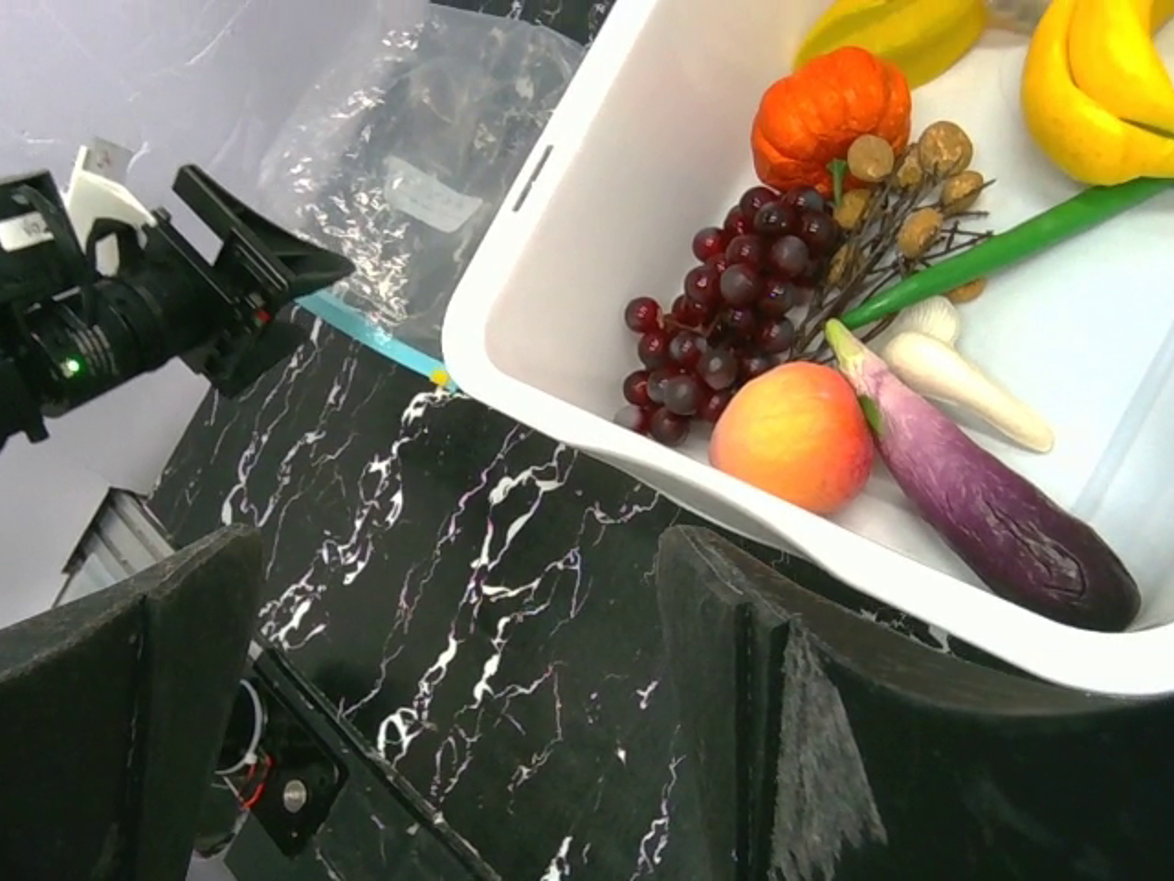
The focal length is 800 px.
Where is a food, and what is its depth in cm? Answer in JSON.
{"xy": [789, 435], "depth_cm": 35.0}
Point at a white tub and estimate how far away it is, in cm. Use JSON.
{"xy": [1125, 331], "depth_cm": 35.5}
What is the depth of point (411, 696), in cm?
50.7
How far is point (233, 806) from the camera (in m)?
0.556
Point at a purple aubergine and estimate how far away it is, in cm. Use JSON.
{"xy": [1028, 546], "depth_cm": 31.5}
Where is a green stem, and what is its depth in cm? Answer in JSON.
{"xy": [1097, 202], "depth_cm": 36.3}
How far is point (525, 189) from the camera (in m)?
0.387
